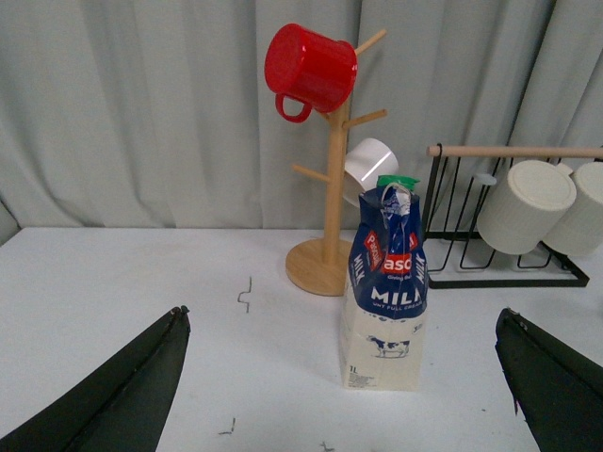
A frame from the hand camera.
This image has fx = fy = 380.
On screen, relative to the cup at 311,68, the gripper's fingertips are lower.
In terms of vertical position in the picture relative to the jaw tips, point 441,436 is further down.
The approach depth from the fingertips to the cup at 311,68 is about 30 cm.
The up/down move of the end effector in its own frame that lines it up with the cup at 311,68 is 3 cm up.
